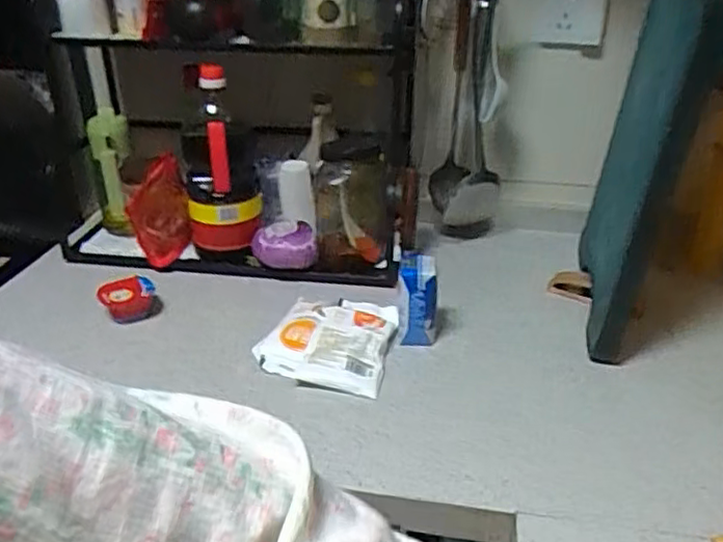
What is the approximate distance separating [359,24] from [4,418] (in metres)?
0.907

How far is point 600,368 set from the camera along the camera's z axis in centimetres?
80.2

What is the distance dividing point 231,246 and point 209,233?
4.8 cm

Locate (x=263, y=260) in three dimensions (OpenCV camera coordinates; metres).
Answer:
(-0.148, -0.017, 1.022)

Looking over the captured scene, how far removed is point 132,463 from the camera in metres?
0.231

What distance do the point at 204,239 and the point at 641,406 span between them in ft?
2.202

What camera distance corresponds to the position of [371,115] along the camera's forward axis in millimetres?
1028

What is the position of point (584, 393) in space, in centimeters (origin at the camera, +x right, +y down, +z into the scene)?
(25.5, 14.0, 76.6)

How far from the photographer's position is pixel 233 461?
265mm

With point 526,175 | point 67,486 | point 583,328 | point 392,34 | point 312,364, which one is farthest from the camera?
point 526,175

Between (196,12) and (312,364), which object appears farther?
(196,12)

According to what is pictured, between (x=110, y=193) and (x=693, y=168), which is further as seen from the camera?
(x=110, y=193)

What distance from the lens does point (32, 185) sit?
4.059 feet

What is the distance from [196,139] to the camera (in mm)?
1036

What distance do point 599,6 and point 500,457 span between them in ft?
1.868

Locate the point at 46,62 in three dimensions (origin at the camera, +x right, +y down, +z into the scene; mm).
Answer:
(-512, -338, 1109)

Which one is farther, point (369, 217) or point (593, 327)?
point (369, 217)

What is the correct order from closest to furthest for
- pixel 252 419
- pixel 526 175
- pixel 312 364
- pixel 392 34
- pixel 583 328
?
1. pixel 252 419
2. pixel 312 364
3. pixel 583 328
4. pixel 392 34
5. pixel 526 175

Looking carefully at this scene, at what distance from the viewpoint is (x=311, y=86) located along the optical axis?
1016mm

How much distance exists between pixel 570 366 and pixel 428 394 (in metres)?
0.180

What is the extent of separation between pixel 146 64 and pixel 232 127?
154mm

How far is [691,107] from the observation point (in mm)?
802

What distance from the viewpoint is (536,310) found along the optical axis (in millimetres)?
906
